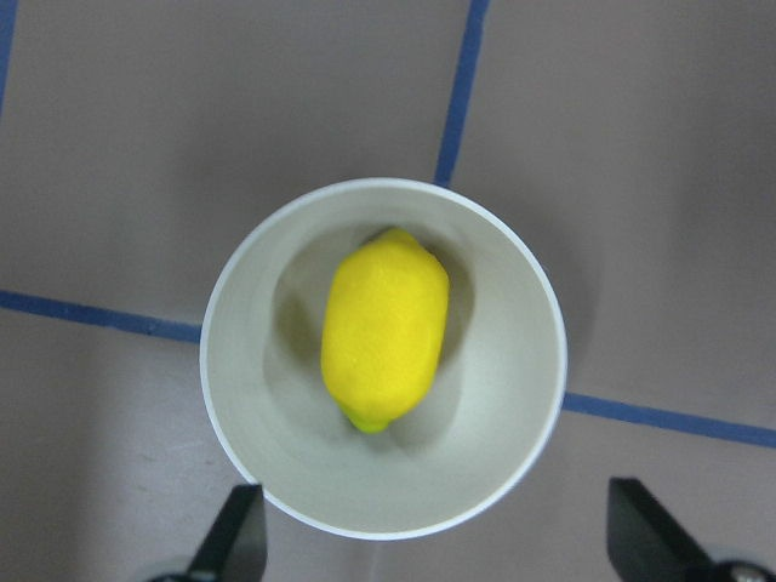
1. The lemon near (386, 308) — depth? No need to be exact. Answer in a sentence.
The lemon near (386, 308) has a depth from the camera of 25 centimeters.
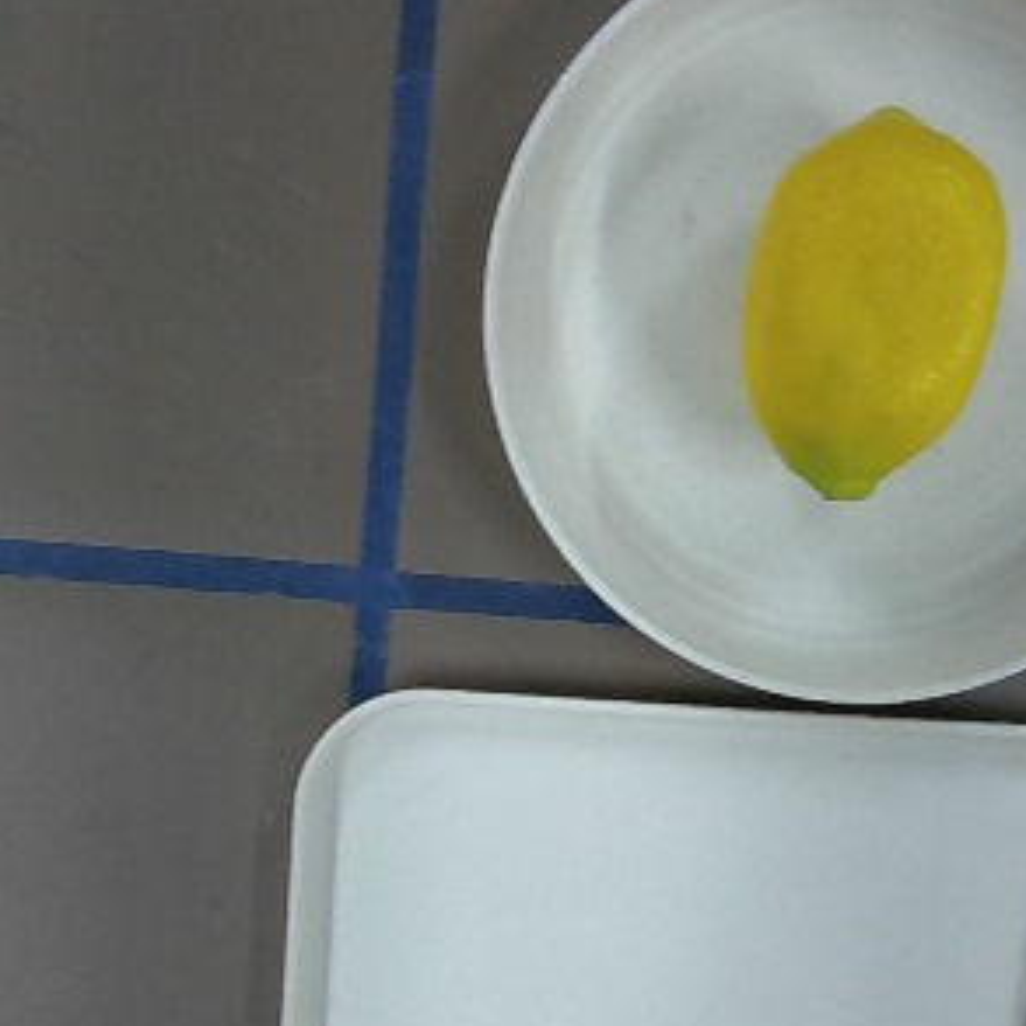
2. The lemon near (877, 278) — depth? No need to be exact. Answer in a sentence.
The lemon near (877, 278) has a depth from the camera of 38 centimeters.
